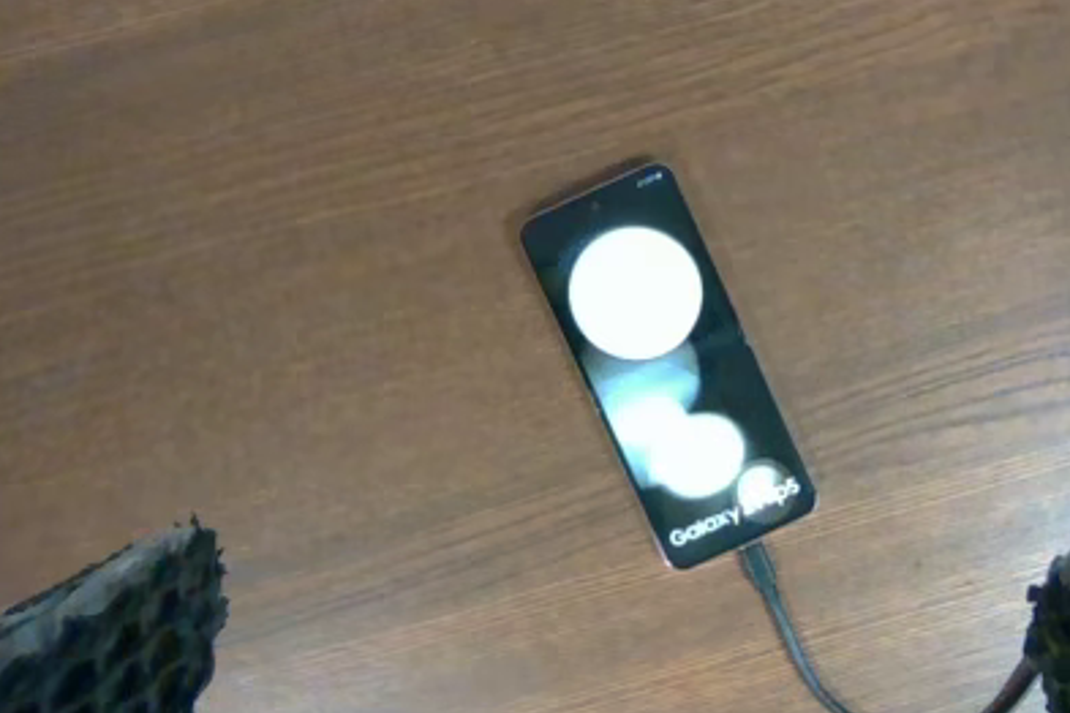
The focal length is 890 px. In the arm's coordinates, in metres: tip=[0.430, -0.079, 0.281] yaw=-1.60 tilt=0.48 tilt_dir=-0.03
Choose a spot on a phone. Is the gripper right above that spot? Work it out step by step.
Phone: pixel (619, 254)
Spot straight below the gripper: (642, 376)
Error right in the picture ≈ -0.011 m
Error up in the picture ≈ 0.052 m
Picture right, in the arm's axes = (cos(yaw), sin(yaw)) = (cos(-1.60), sin(-1.60)) = (-0.029, -1.000)
Picture up, in the arm's axes = (-sin(yaw), cos(yaw)) = (1.000, -0.029)
Move = error right × picture right + error up × picture up = -0.011 × (-0.029, -1.000) + 0.052 × (1.000, -0.029) = (0.052, 0.009) m
New position = tip + move = (0.430, -0.079) + (0.052, 0.009) = (0.482, -0.070) m
Length of the move = √(0.052² + 0.009²) = 0.053 m
Lined up (within 0.02 m)? 0.053 ≥ 0.02, so no
